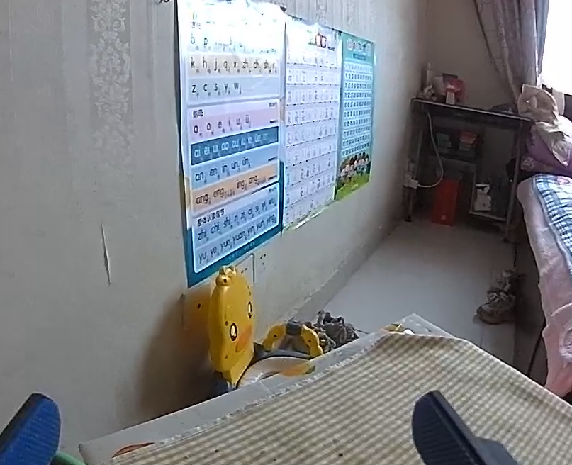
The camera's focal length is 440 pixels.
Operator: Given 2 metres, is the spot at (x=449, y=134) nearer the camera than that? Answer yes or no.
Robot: no
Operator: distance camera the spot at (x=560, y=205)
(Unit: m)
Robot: roughly 1.373 metres
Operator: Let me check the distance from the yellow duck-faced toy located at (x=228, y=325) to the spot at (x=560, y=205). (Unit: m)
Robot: roughly 1.275 metres
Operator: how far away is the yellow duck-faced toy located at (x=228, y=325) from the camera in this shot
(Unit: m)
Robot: roughly 0.849 metres
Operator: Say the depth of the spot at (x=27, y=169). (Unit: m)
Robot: roughly 0.490 metres
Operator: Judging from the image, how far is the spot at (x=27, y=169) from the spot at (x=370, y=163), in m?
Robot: roughly 1.523 metres
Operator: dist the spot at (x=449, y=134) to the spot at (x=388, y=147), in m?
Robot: roughly 0.770 metres
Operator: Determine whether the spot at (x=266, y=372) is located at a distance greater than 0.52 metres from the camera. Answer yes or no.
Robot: yes
